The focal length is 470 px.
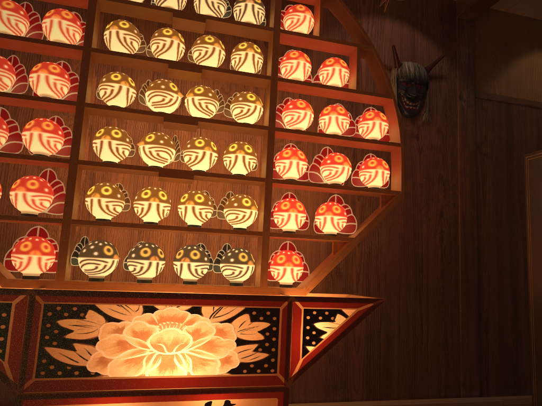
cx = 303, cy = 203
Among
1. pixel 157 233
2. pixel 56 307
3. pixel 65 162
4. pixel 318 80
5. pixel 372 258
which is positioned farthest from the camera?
pixel 372 258

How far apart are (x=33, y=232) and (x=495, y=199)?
2.54m

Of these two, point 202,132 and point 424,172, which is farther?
point 424,172

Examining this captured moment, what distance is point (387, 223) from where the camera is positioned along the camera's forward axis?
273cm

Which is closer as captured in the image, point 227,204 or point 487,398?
point 227,204

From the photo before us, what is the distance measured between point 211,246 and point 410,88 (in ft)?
4.96

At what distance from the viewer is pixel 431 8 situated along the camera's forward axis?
9.93ft

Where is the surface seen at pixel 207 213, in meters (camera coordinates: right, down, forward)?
(-0.38, 0.04, 1.84)

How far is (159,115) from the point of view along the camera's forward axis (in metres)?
1.82

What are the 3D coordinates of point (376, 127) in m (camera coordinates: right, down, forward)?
(0.32, -0.34, 2.08)

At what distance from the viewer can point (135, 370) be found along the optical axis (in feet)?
5.12

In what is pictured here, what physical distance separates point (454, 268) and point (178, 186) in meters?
1.68

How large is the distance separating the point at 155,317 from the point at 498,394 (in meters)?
2.18

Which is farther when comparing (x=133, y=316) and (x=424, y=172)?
(x=424, y=172)

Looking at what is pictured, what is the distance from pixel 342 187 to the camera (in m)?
2.00

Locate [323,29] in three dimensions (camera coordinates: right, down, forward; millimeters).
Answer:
(119, -1035, 2785)

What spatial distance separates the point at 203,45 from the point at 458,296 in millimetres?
2005

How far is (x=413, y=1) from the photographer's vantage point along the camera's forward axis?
3.00 meters

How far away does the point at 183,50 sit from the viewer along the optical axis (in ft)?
6.30

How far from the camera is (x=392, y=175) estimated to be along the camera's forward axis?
217cm

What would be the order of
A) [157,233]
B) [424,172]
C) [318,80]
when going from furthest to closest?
1. [424,172]
2. [157,233]
3. [318,80]

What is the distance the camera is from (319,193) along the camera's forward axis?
2637mm

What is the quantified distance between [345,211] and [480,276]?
4.30ft
